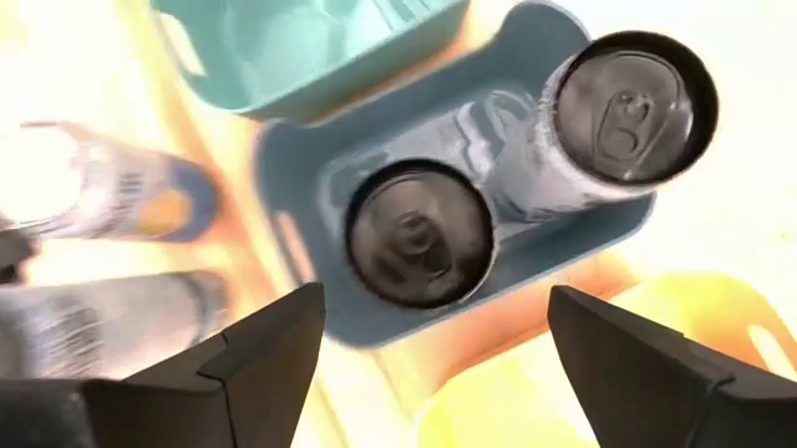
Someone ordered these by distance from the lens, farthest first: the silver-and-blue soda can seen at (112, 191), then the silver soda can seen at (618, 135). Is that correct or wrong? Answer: correct
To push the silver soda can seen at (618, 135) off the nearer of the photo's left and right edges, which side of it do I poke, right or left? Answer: left
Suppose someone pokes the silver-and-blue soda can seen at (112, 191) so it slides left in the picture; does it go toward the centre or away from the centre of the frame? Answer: away from the centre
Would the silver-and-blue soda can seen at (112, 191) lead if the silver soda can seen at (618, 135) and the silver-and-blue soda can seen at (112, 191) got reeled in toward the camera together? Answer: no
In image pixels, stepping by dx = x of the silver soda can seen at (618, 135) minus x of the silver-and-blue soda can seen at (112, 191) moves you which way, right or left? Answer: right
